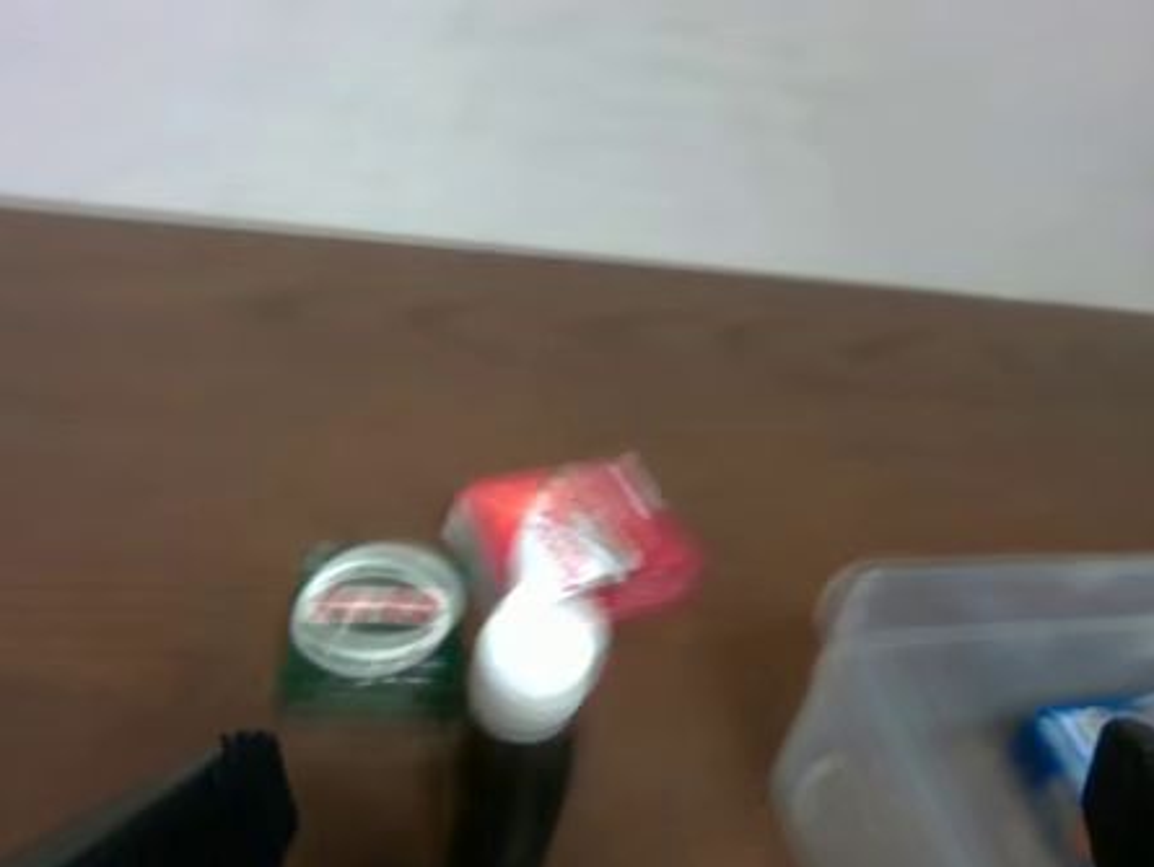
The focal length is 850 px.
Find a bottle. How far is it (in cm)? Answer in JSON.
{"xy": [538, 658], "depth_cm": 20.6}
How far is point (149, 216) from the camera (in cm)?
51.4
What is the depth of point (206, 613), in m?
0.32
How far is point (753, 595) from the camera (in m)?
0.40
